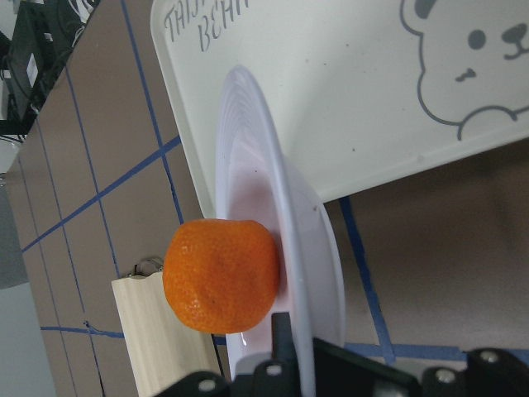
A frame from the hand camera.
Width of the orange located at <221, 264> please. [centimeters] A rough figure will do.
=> 6 centimeters
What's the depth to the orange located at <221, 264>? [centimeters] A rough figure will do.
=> 18 centimeters
